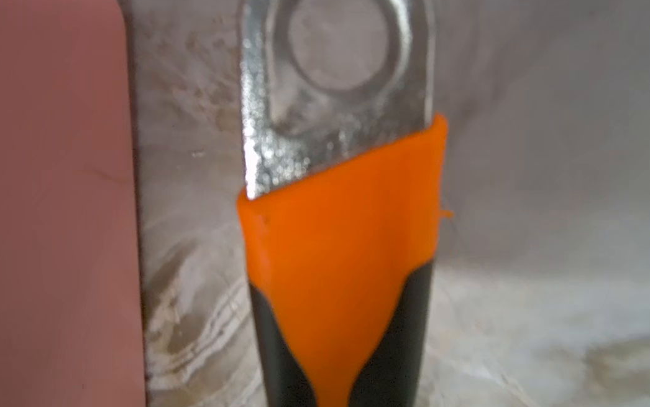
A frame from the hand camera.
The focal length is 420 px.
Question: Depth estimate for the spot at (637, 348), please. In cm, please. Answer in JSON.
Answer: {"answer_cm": 12.2}

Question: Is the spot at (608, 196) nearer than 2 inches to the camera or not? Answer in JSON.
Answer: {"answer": false}

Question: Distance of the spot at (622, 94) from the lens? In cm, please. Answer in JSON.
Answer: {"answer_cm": 9.8}

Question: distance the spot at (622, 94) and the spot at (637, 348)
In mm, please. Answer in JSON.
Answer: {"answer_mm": 73}

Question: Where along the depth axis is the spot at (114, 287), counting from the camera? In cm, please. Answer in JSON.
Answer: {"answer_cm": 11.7}

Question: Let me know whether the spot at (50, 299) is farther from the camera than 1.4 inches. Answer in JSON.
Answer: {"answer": true}

